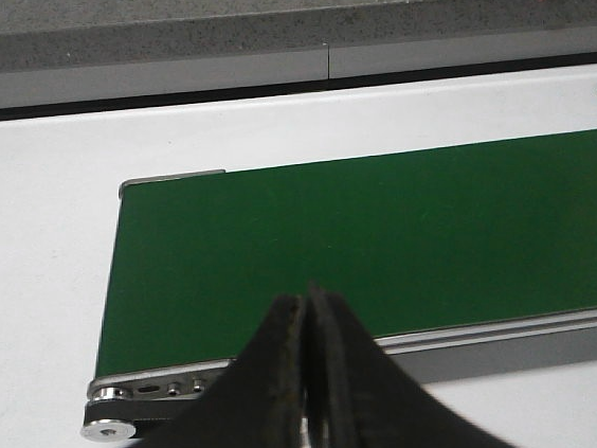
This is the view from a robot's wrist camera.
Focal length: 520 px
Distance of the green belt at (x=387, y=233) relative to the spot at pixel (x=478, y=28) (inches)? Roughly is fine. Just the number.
12

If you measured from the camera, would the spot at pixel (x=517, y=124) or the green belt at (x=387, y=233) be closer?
green belt at (x=387, y=233)

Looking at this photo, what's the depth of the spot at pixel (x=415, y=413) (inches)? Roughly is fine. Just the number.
3

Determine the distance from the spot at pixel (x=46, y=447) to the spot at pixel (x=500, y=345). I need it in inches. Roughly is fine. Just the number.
12

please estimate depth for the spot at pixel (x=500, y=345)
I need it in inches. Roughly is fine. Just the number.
13

